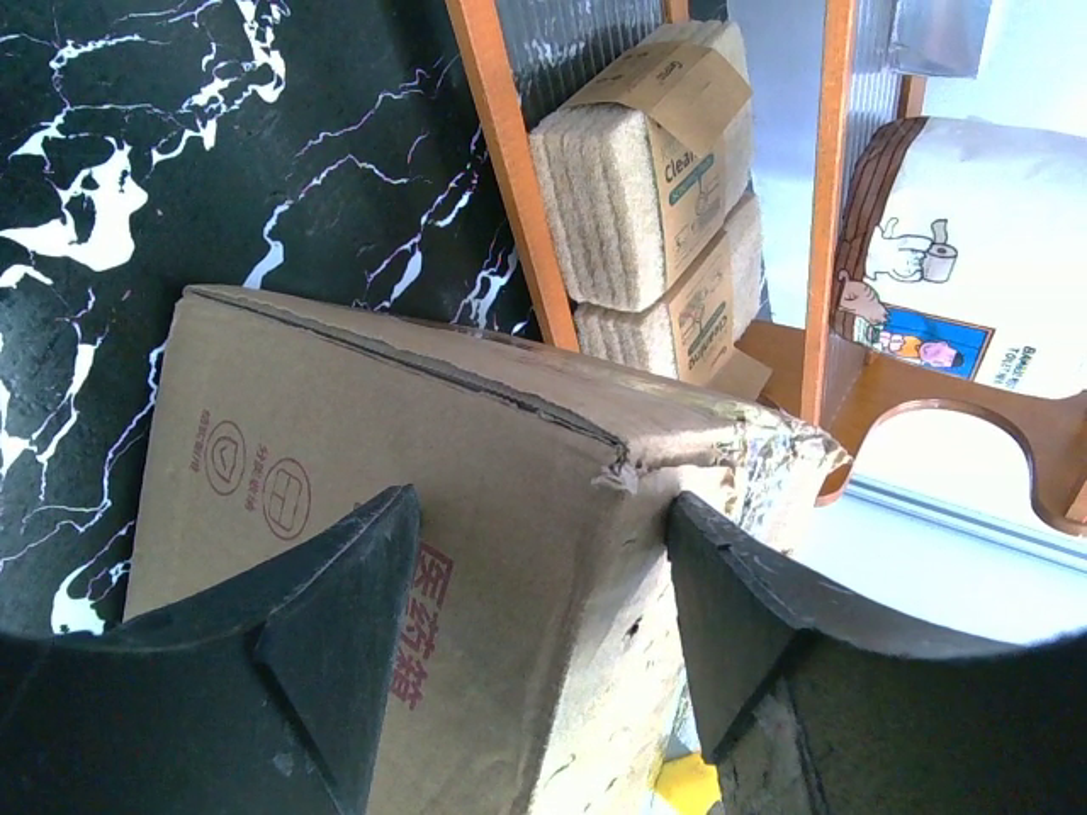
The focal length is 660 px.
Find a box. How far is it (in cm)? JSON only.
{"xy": [546, 457], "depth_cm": 13.2}
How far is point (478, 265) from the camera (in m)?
0.346
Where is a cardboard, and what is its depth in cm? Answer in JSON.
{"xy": [685, 85], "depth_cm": 31.6}
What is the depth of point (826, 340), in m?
0.332
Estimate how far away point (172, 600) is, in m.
0.220
